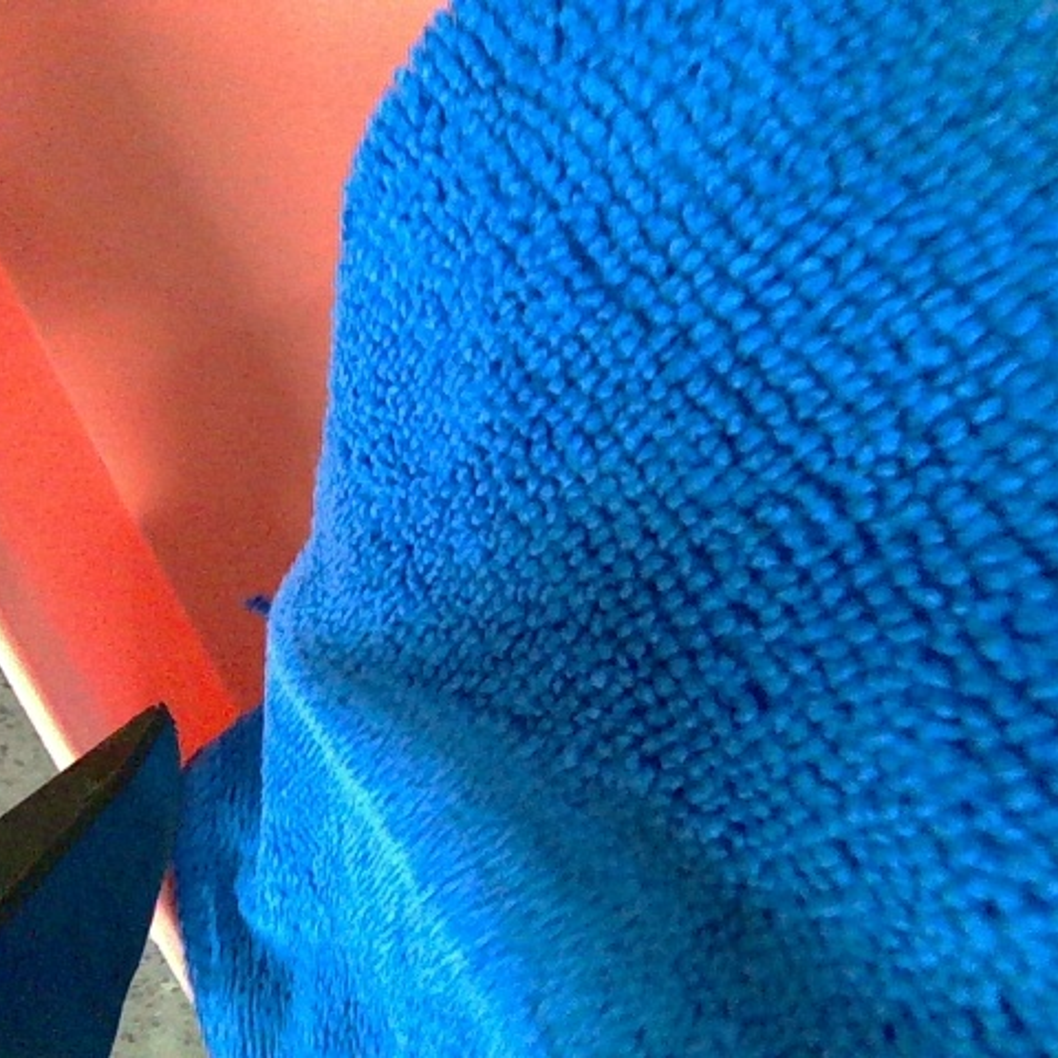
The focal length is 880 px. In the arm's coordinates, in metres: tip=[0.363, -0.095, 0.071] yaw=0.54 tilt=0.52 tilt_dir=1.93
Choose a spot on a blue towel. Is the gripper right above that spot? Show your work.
Blue towel: at (746, 508)
Going straight down, the gripper lands at: (528, 736)
Error right in the image ≈ 0.010 m
Error up in the image ≈ 0.026 m
Image right, in the arm's axes = (cos(yaw), sin(yaw)) = (cos(0.54), sin(0.54)) = (0.858, 0.514)
Image up, in the arm's axes = (-sin(yaw), cos(yaw)) = (-0.514, 0.858)
Move = error right × image right + error up × image up = 0.010 × (0.858, 0.514) + 0.026 × (-0.514, 0.858) = (-0.005, 0.027) m
Goal = tip + move = (0.363, -0.095) + (-0.005, 0.027) = (0.358, -0.068) m
Distance to move = √((-0.005)² + 0.027²) = 0.027 m
Lined up (within 0.02 m)? 0.027 ≥ 0.02, so no
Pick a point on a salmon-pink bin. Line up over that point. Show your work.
Salmon-pink bin: at (40, 333)
Going straight down, the gripper lands at: (528, 736)
Error right in the image ≈ -0.110 m
Error up in the image ≈ 0.077 m
Image right, in the arm's axes = (cos(yaw), sin(yaw)) = (cos(0.54), sin(0.54)) = (0.858, 0.514)
Image up, in the arm's axes = (-sin(yaw), cos(yaw)) = (-0.514, 0.858)
Move = error right × image right + error up × image up = -0.110 × (0.858, 0.514) + 0.077 × (-0.514, 0.858) = (-0.134, 0.010) m
Goal = tip + move = (0.363, -0.095) + (-0.134, 0.010) = (0.229, -0.085) m
Distance to move = √((-0.134)² + 0.010²) = 0.134 m
Already lined up (within 0.02 m)? 0.134 ≥ 0.02, so no
